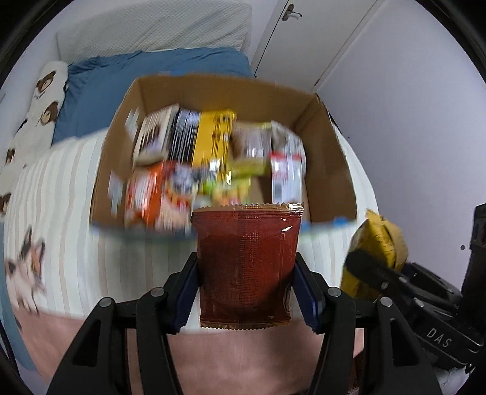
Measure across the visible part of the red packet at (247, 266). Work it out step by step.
Real size ≈ 5.4 cm
Edges: (198, 269), (294, 264)
Size in pixels = sqrt((294 - 198)^2 + (269 - 264)^2) = 96 px
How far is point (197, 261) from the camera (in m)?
0.102
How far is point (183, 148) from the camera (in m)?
0.276
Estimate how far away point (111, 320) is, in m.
0.050
